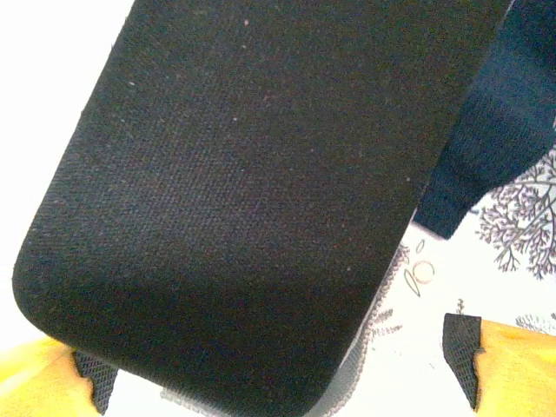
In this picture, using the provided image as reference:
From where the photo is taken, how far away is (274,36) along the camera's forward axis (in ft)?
0.209

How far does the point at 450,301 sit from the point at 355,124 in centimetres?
7.8

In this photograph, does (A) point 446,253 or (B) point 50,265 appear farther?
(A) point 446,253

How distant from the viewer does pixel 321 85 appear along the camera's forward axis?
6.4 centimetres

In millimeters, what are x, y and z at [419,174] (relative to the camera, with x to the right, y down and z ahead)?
(27, -7, 65)

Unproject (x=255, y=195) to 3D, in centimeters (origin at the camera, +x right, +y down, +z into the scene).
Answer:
(-0.5, -0.2, 6.5)

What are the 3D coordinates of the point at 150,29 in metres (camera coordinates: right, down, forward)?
(-0.024, -0.034, 0.063)

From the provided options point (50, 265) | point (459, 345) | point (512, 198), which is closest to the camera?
point (50, 265)

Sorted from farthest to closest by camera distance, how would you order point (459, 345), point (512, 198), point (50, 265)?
point (512, 198) → point (459, 345) → point (50, 265)

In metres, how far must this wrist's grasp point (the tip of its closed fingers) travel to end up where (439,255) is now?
0.057

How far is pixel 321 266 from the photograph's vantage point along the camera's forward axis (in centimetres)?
6.5

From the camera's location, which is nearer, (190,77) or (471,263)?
(190,77)

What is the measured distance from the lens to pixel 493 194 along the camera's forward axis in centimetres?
10.8

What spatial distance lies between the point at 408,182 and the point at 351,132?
1.5 cm

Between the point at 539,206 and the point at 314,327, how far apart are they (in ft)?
0.301

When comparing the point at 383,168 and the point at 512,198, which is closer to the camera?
the point at 383,168

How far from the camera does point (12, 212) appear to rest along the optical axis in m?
0.107

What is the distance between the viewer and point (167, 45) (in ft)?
0.209

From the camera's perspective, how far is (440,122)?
65 millimetres

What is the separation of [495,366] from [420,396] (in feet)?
0.155

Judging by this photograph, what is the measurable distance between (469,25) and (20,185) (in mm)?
129

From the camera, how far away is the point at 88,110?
0.064 meters

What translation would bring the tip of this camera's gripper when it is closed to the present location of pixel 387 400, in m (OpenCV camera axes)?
(0.035, 0.029, 0.020)

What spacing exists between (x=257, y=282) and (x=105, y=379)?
56 millimetres

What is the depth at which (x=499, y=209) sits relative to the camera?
109 millimetres

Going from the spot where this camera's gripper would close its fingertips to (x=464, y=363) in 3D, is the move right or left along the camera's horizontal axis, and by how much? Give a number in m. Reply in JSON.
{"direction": "right", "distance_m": 0.046}

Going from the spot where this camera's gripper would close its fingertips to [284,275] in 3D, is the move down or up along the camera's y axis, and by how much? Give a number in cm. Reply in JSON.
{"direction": "up", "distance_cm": 2.3}
